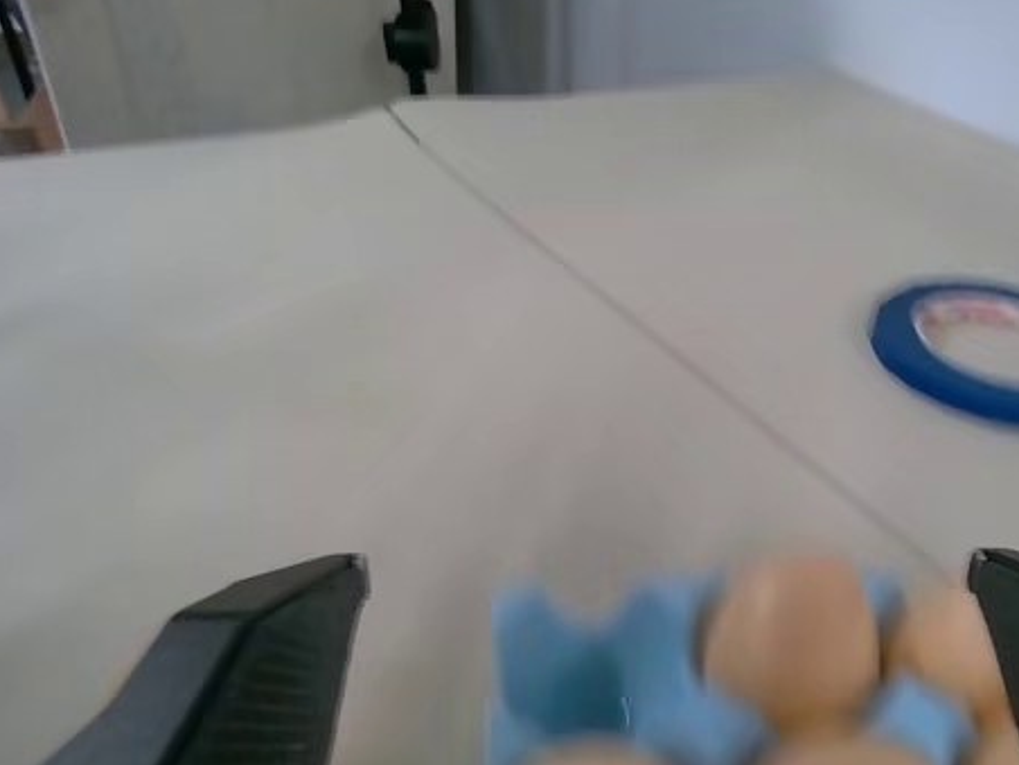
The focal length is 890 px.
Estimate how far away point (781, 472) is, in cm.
33.6
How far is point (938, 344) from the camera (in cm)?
42.0
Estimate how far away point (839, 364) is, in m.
0.41
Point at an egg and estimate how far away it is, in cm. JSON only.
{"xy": [794, 646], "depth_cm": 21.7}
